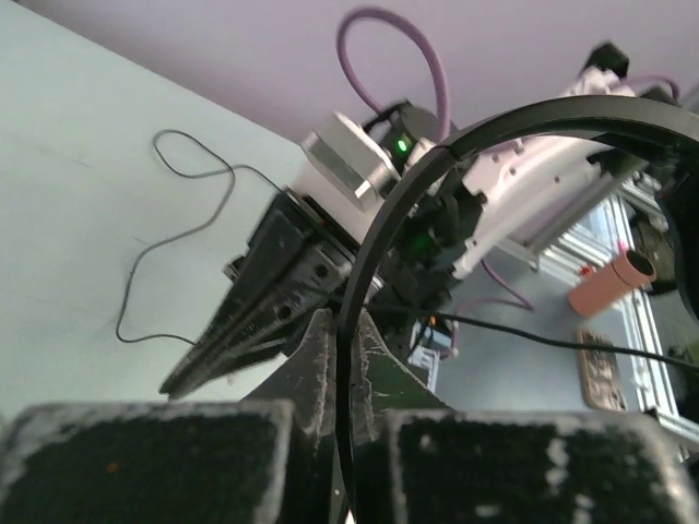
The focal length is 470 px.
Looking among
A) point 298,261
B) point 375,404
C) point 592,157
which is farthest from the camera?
point 592,157

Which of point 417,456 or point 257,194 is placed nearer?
point 417,456

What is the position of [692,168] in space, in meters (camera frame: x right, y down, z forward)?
(0.091, -0.025, 0.123)

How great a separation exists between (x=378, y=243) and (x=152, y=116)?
2.349 ft

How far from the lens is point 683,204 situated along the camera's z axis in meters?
0.128

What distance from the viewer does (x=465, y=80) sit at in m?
0.725

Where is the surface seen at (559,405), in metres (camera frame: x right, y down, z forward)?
(0.318, 0.217, 0.703)

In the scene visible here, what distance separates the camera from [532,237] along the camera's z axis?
90.6cm

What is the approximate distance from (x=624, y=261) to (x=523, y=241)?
0.185 meters

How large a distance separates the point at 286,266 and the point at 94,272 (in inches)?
15.00

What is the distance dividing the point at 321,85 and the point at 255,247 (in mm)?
594

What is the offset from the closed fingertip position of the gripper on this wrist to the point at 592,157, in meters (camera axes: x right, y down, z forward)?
(0.243, -0.122, 0.314)

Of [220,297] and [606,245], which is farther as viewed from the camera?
[606,245]

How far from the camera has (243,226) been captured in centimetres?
66.5

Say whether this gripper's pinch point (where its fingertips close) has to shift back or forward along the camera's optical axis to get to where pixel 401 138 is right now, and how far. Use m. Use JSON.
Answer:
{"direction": "forward", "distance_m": 0.140}

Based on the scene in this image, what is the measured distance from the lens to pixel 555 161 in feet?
1.365

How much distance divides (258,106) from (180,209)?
28.9 cm

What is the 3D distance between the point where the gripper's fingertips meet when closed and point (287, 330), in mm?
133

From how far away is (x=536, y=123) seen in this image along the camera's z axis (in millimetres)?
114

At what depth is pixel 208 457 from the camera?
0.032m

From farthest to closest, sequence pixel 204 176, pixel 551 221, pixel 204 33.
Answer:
pixel 551 221
pixel 204 33
pixel 204 176

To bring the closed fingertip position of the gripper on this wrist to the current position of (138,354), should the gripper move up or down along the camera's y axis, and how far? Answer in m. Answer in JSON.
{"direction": "down", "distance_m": 0.081}

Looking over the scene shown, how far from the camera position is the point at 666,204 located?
131 mm

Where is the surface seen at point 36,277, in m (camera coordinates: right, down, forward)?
(-0.341, 0.017, 0.509)

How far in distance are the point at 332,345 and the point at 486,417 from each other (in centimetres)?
7.8

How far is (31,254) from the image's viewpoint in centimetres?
52.1

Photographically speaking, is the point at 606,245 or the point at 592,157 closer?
the point at 592,157
